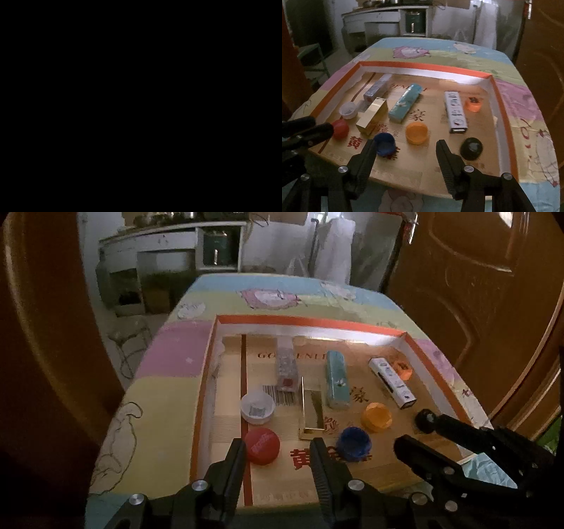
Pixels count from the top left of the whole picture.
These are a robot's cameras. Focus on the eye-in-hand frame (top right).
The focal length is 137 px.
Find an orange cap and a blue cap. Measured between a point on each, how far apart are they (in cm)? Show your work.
Orange cap: at (417, 133), depth ≈ 17.7 cm
Blue cap: at (385, 144), depth ≈ 16.9 cm
Offset across the image ≈ 4.3 cm
Depth offset = 17.7 - 16.9 = 0.8 cm
Straight-line distance = √(offset across the image² + depth offset²) = √(4.3² + 0.8²) = 4.4 cm
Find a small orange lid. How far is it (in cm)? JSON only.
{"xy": [473, 103], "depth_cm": 20.4}
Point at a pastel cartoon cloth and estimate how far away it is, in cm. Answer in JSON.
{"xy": [432, 53], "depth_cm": 39.3}
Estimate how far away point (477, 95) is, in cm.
23.6
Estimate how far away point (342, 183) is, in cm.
6.3
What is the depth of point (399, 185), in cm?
11.7
